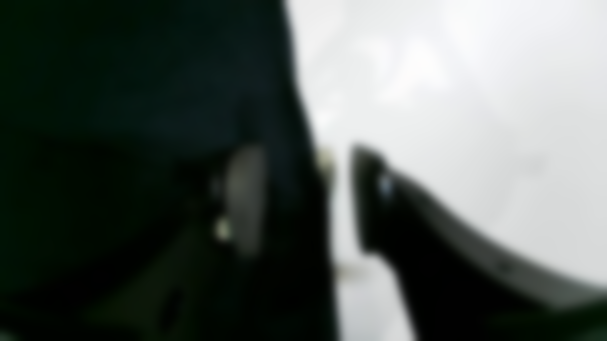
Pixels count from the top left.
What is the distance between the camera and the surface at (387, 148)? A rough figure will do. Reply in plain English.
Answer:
About 0.14 meters.
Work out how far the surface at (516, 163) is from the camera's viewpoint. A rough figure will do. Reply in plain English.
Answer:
Roughly 0.14 meters from the viewpoint.
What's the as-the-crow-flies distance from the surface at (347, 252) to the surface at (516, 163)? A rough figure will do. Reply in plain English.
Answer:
Close to 0.11 meters.
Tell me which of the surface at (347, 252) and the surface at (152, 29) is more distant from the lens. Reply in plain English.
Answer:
The surface at (347, 252), I'd say.
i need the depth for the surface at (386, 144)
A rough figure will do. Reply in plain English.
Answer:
The depth is 0.14 meters.
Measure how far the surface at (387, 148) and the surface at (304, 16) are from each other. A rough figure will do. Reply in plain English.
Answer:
It's about 0.08 meters.
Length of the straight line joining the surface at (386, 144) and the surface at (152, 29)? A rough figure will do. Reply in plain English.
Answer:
It comes to 0.13 meters.
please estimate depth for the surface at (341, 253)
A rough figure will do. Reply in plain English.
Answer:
Close to 0.16 meters.
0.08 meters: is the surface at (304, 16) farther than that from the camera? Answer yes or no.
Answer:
yes
